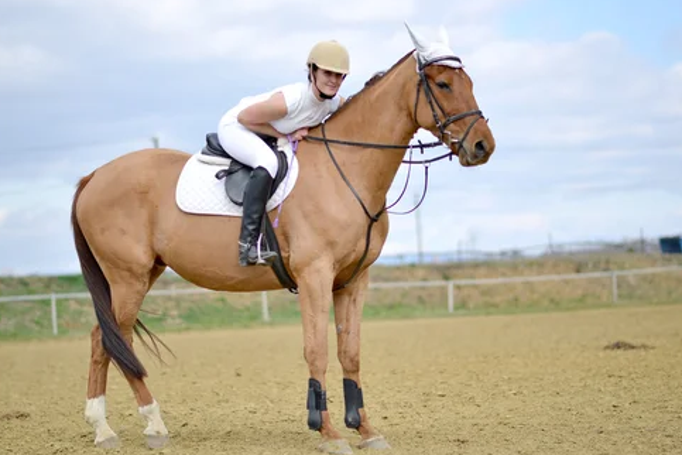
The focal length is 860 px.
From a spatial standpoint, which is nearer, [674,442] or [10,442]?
[674,442]

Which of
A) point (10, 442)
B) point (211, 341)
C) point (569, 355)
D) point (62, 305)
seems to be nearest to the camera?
point (10, 442)

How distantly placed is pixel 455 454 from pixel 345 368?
120 centimetres

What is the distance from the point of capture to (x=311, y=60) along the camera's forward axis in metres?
6.87

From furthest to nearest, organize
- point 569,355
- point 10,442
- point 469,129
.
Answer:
point 569,355
point 10,442
point 469,129

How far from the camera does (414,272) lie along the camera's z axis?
3647 centimetres

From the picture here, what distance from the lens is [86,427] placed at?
28.8 ft

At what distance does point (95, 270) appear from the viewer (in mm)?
8178

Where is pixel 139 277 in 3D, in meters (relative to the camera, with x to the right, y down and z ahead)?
(-1.81, 0.45, 7.70)

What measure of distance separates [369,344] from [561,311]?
10473mm

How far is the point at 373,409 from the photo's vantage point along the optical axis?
9262 mm

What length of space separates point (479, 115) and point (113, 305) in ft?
12.0

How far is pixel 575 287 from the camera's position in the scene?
32862mm

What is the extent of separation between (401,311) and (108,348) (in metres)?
21.0

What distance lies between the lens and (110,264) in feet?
25.5

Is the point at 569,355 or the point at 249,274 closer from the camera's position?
the point at 249,274

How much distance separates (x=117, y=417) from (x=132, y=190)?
9.87 ft

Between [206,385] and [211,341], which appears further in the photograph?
[211,341]

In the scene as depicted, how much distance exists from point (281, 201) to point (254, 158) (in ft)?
1.34

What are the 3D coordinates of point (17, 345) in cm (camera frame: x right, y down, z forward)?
(-810, 295, 2146)

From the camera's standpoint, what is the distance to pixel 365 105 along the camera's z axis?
23.8ft

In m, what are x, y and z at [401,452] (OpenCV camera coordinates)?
(0.47, 1.74, 6.68)

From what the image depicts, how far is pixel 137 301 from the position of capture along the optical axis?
7.73 m
